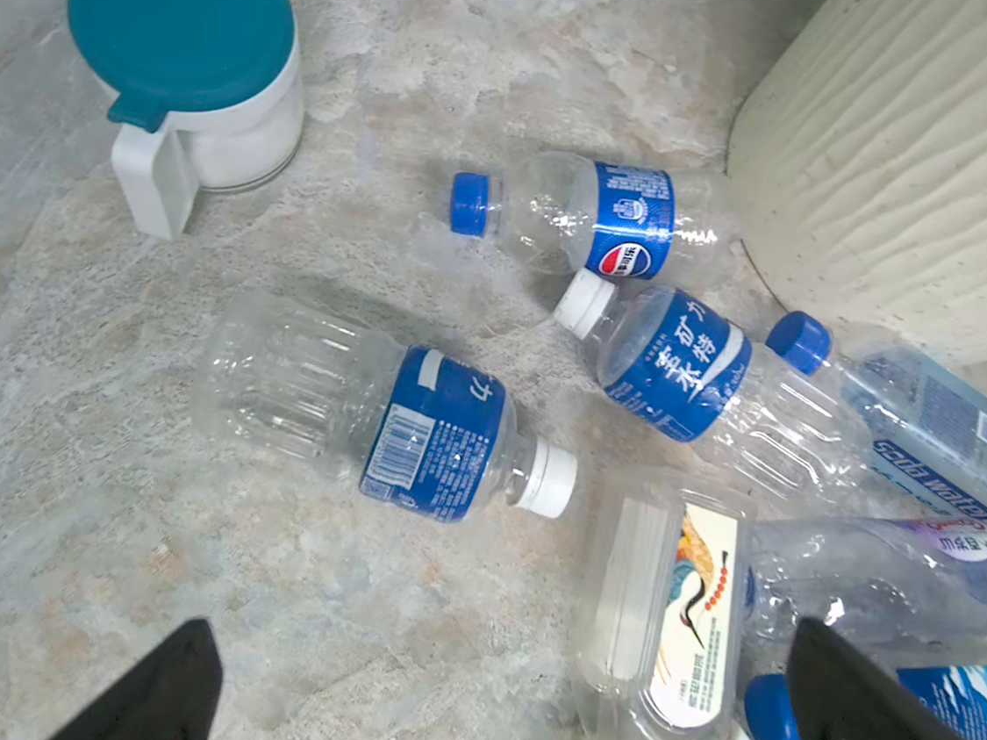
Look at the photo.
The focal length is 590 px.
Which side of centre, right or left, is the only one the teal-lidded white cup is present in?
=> left
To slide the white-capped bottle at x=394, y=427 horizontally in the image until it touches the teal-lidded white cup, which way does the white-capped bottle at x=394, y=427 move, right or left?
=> left
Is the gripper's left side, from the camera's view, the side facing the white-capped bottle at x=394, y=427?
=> yes
